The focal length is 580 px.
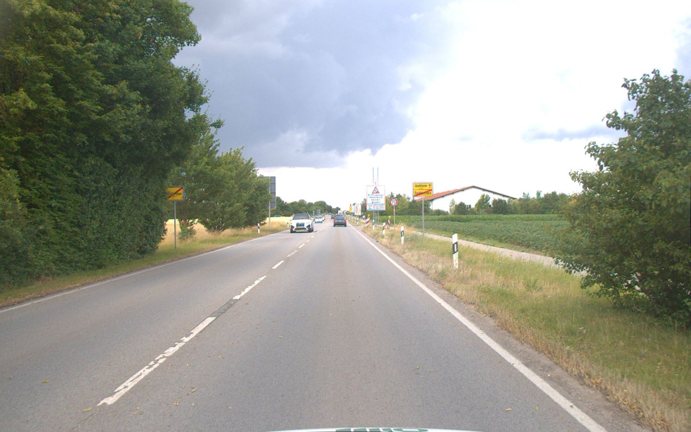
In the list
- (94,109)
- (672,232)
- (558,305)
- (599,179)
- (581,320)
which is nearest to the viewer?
(672,232)

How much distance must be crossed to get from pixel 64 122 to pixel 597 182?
11.7m

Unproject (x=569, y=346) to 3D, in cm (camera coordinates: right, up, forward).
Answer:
(239, -140, 636)

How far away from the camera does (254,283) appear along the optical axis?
13.0m

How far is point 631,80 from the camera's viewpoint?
21.3 ft

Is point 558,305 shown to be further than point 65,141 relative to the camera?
No

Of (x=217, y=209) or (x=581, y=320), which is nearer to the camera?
(x=581, y=320)

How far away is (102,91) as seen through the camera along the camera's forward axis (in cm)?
1420

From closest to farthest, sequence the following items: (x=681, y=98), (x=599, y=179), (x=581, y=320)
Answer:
1. (x=681, y=98)
2. (x=581, y=320)
3. (x=599, y=179)

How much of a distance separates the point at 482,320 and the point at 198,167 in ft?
89.0

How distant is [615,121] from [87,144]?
533 inches

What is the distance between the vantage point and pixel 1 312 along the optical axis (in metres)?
9.76

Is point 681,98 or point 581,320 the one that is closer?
point 681,98

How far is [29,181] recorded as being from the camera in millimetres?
13747

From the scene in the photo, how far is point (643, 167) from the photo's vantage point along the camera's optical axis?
6.09 m

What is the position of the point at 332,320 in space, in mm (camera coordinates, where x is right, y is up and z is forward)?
(-273, -1527, 8618)

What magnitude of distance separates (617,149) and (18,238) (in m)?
11.1

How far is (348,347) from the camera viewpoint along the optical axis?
682cm

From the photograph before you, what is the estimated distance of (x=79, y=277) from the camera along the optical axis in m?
15.4

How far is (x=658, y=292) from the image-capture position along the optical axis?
25.2ft

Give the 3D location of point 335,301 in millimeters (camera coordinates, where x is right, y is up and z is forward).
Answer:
(-288, -1532, 10447)

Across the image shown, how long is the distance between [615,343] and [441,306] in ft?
12.3

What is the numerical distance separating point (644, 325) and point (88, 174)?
14.3 m
